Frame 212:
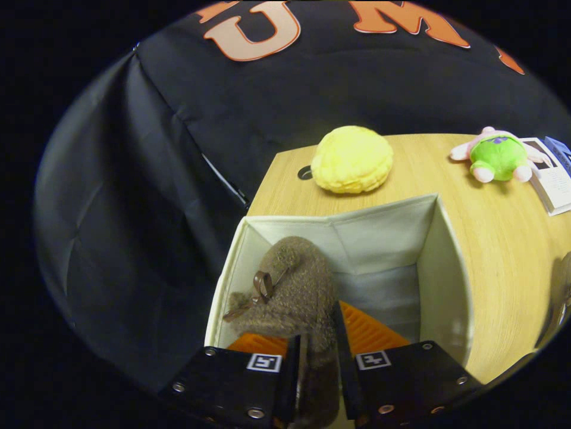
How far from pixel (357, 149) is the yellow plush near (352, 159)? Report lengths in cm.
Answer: 2.5 cm
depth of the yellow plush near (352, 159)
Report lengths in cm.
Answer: 30.8 cm
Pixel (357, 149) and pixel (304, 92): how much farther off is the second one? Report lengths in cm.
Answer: 18.0 cm
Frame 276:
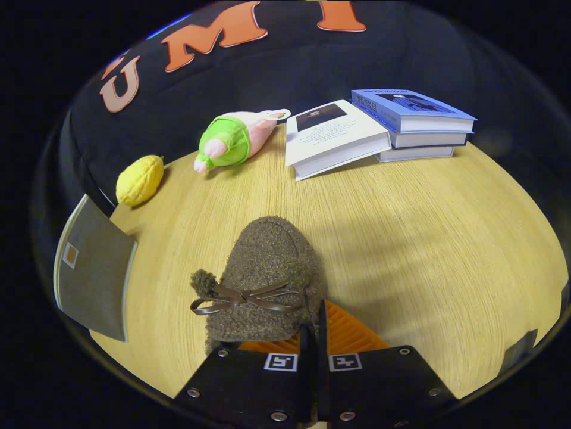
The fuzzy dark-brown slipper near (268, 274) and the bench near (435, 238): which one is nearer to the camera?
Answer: The fuzzy dark-brown slipper
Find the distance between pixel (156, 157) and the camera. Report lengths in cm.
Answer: 47.7 cm
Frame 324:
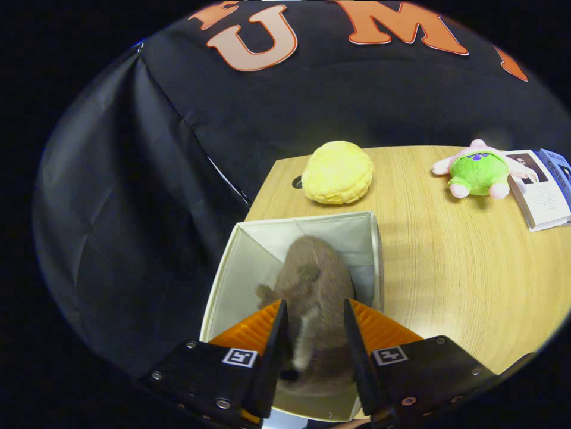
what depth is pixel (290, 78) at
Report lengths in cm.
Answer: 46.6 cm
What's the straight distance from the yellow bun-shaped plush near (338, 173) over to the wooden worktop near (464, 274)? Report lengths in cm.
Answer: 33.1 cm
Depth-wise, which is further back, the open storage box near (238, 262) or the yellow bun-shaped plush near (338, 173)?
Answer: The yellow bun-shaped plush
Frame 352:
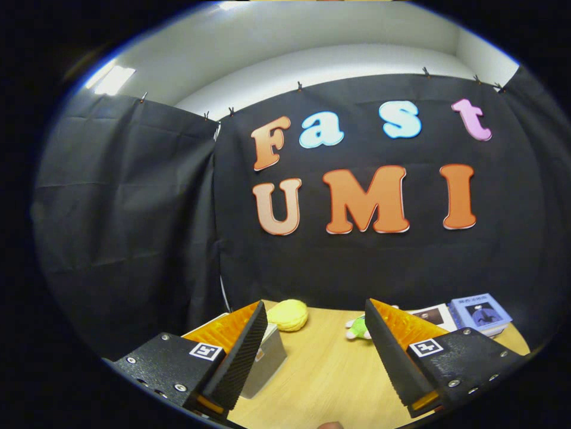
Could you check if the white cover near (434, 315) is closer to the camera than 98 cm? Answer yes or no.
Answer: Yes
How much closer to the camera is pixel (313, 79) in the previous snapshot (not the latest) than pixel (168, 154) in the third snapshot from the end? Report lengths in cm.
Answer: 23.7 cm
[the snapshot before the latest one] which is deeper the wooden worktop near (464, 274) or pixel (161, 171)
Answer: Pixel (161, 171)
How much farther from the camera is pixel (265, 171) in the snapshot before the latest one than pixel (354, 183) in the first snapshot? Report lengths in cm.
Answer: 53.0 cm
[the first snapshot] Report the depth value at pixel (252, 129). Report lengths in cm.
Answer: 65.1 cm
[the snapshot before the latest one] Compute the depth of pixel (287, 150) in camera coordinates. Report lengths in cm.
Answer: 72.6 cm
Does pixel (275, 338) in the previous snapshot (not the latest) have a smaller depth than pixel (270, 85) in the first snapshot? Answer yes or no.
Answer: Yes
